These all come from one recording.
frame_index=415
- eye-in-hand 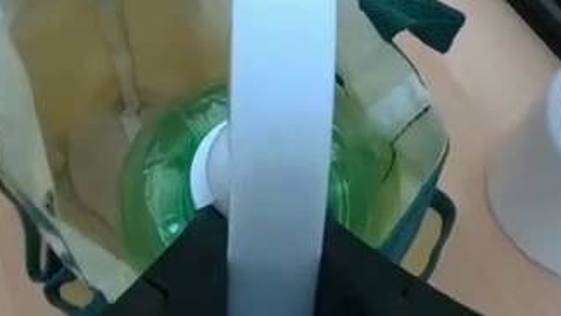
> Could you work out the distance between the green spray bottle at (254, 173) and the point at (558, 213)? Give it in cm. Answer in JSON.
{"estimate_cm": 22}
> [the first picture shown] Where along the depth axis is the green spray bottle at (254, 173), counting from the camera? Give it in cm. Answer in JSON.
{"estimate_cm": 8}
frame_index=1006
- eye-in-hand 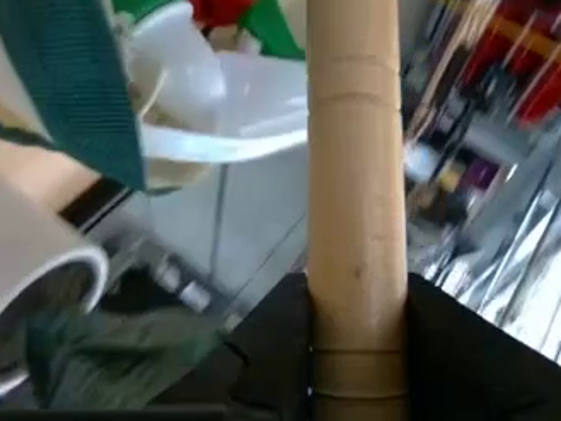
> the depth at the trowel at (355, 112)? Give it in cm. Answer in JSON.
{"estimate_cm": 9}
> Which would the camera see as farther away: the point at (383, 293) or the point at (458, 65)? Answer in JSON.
{"estimate": "point at (458, 65)"}
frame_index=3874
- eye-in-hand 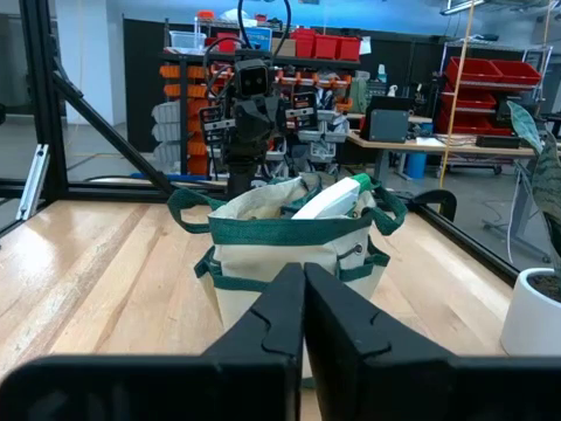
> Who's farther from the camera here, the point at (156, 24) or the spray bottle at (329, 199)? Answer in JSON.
{"estimate": "point at (156, 24)"}
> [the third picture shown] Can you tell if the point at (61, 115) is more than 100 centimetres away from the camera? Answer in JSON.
{"estimate": false}
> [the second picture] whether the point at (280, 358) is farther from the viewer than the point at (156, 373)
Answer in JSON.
{"estimate": false}
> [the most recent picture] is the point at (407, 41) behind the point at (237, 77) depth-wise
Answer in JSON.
{"estimate": true}
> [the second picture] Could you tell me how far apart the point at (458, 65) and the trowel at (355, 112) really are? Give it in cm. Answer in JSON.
{"estimate_cm": 254}
